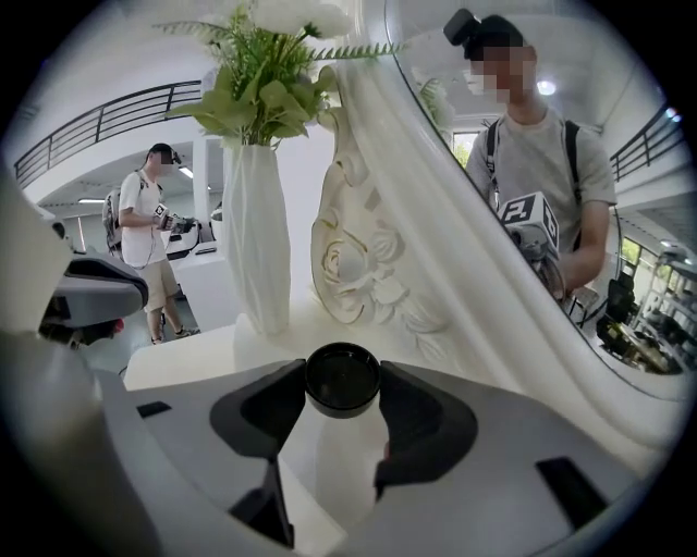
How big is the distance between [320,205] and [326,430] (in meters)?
0.225

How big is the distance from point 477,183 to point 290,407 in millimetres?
179

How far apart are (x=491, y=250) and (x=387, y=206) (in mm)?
75

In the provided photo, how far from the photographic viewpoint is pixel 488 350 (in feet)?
0.227

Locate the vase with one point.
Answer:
(258, 239)

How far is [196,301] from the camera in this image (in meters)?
0.814

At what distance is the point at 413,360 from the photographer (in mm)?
131

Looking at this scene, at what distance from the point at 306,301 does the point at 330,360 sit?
16.9 centimetres

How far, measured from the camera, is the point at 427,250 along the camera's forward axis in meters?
0.093

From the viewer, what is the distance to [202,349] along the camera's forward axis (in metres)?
0.255

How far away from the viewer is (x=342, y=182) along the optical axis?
0.144m

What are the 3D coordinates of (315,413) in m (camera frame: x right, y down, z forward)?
(-0.026, 0.117, 0.121)

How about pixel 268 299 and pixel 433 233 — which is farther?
pixel 268 299

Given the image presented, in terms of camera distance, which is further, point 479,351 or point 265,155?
point 265,155

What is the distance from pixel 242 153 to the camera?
11.5 cm

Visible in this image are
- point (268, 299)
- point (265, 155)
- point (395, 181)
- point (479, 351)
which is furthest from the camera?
point (268, 299)

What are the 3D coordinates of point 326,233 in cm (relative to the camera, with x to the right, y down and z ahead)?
(-2.1, -5.5, 18.3)

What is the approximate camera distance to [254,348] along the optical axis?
17.9 cm

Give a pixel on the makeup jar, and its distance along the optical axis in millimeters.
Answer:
(343, 381), 98 millimeters
